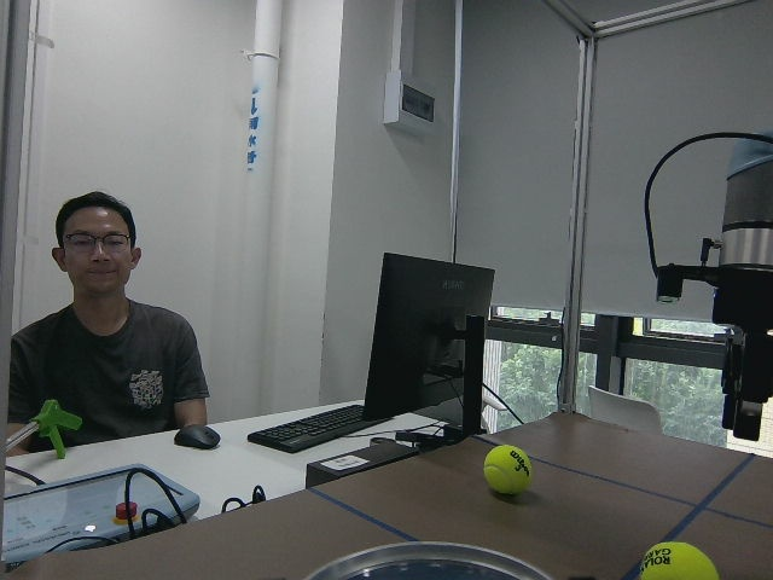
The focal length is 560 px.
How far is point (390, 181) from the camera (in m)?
2.70
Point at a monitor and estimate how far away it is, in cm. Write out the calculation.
Position in the image: (433, 307)
Edges: (422, 409), (441, 262)
Apparent size = √((441 - 422)² + (409 - 262)²) = 148 px
Physical size ≈ 31.8 cm
Depth = focal length · physical size / apparent size = 560 · 31.8 / 148 = 120.3 cm
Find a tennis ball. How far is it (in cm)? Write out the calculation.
Position in the image: (505, 465)
Edges: (483, 469), (532, 469)
Apparent size = 532 - 483 = 49 px
Physical size ≈ 6.8 cm
Depth = focal length · physical size / apparent size = 560 · 6.8 / 49 = 77.7 cm
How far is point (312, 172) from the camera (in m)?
2.47
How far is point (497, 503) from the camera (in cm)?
77.3
